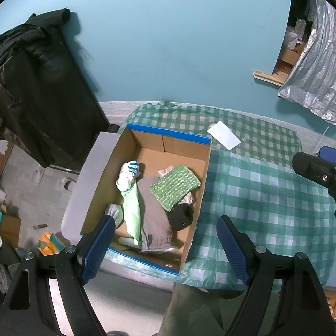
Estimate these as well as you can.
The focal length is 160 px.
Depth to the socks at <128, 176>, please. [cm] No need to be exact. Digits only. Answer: 40
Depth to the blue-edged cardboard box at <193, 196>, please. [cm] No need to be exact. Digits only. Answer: 40
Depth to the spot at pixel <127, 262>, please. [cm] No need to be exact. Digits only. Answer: 34
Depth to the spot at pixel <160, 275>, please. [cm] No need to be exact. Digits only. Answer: 33
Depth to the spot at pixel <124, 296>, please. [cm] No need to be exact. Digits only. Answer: 62
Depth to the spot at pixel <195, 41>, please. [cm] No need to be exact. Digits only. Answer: 56
